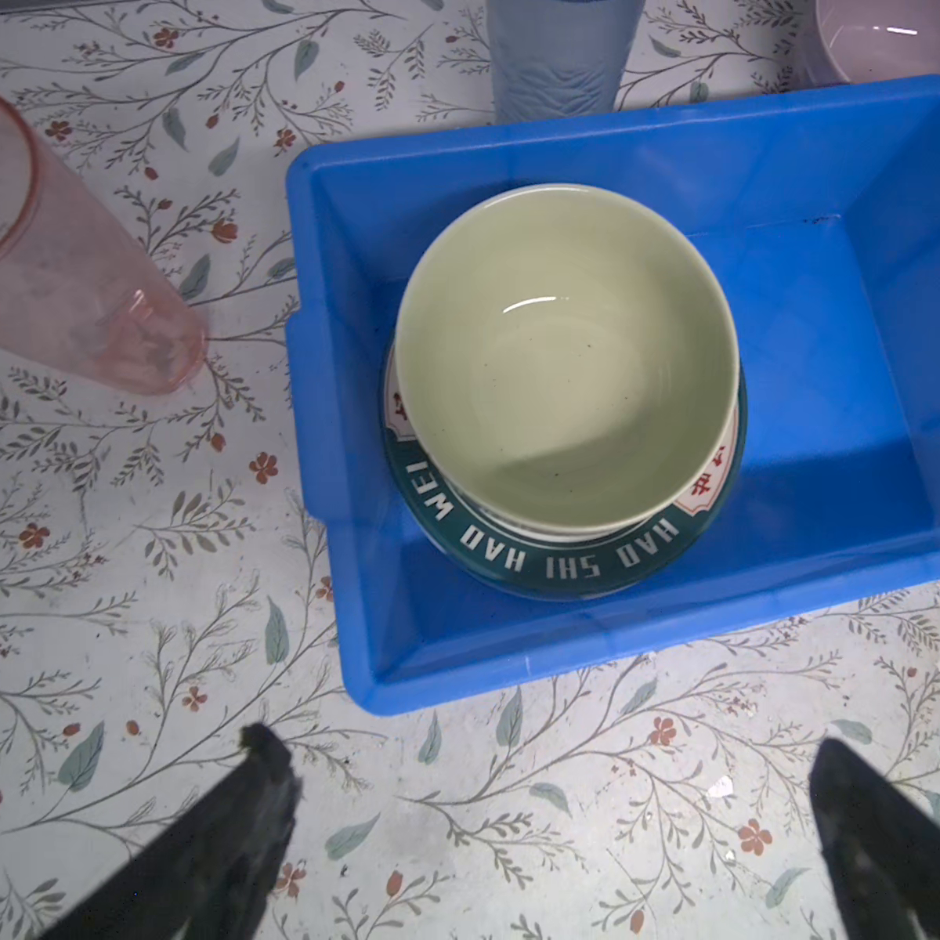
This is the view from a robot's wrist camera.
Distance, please: fingertips to the pink tumbler located at (16,288). Report lengths in cm. A rough figure will do. approximately 25 centimeters
